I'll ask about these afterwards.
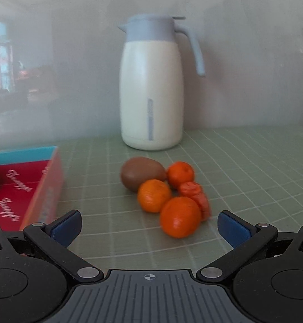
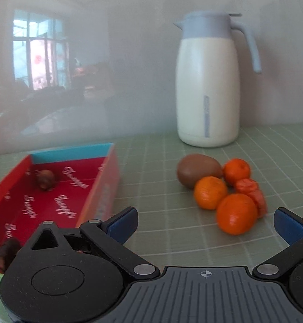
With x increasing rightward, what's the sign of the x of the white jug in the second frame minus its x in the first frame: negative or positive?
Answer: Positive.
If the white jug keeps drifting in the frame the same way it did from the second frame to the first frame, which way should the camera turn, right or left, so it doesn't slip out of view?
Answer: Left.
